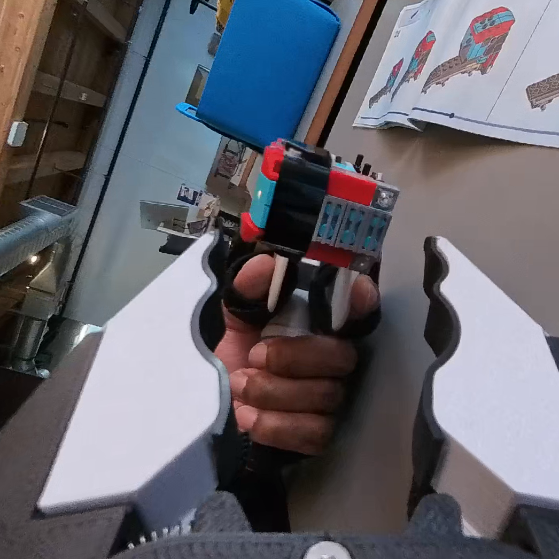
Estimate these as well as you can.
<question>farther from camera: point 362,178 or point 517,209?
A) point 362,178
B) point 517,209</question>
<answer>B</answer>
<question>Which of point 333,271 and point 165,496 is at the front, depth-wise?
A) point 333,271
B) point 165,496</question>
<answer>B</answer>
<question>Looking from the camera, how much further away is point 460,279 than point 2,465?
A) 3.5 centimeters
B) 0.5 centimeters
C) 0.9 centimeters
D) 1.8 centimeters</question>
<answer>A</answer>
<question>Say the depth of point 481,289.
A) 18.4 centimeters
B) 5.5 centimeters
C) 33.9 centimeters
D) 10.0 centimeters</question>
<answer>D</answer>
<question>Between point 333,271 and point 460,279, what's the distance?
A) 6.9 centimeters
B) 13.0 centimeters</question>
<answer>B</answer>
<question>Measure how far point 2,465 and point 481,289 are from each other.
A) 31.7 centimeters
B) 17.7 centimeters
C) 9.9 centimeters
D) 5.5 centimeters</question>
<answer>C</answer>
